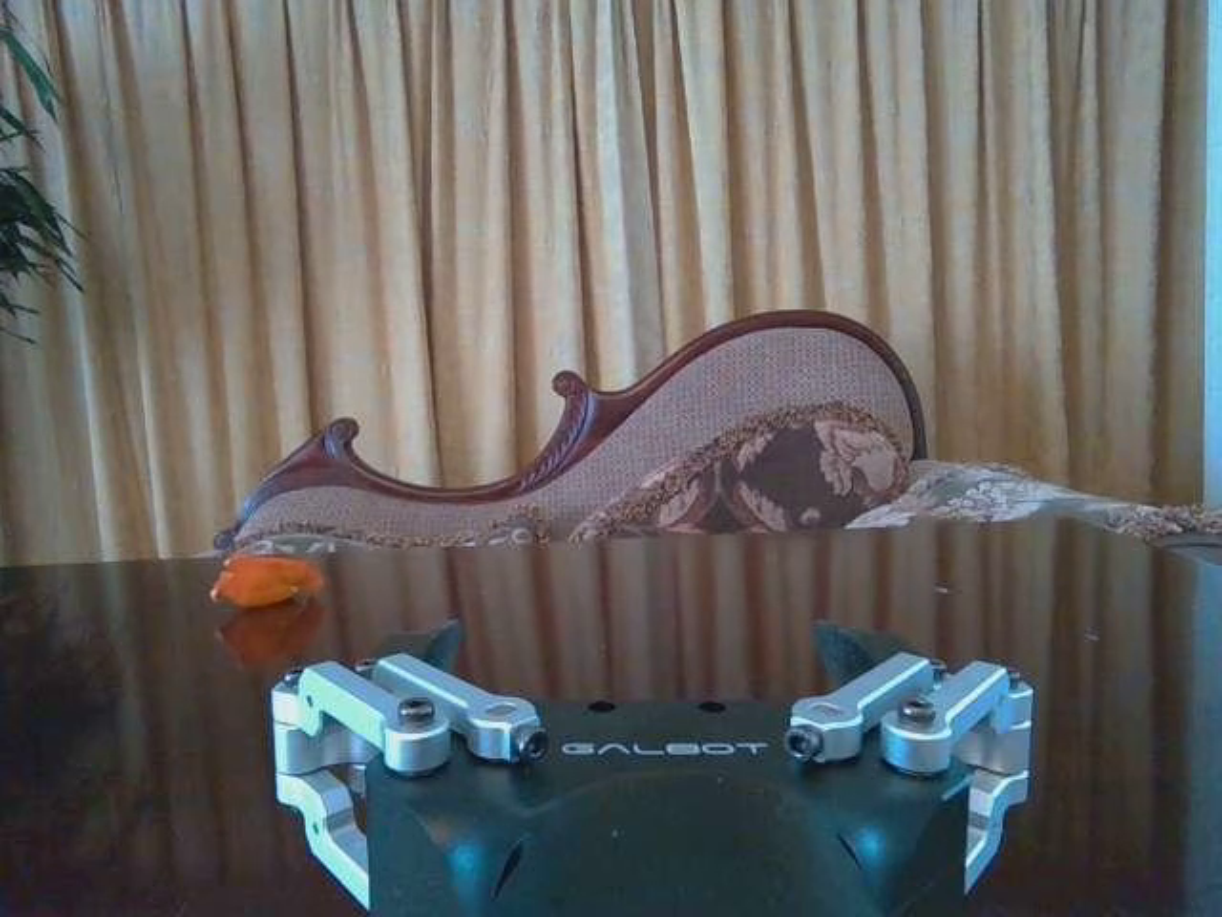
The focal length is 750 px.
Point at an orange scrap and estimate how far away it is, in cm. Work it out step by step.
Location: (266, 579)
Endpoints: (267, 554), (267, 606)
Apparent span = 606 − 554 = 52 px
Real span ≈ 3.2 cm
Depth = focal length × real span ÷ apparent span = 750 × 3.2 ÷ 52 = 46.2 cm
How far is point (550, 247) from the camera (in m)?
2.250
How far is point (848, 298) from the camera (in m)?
2.236
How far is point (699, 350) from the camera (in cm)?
174.1
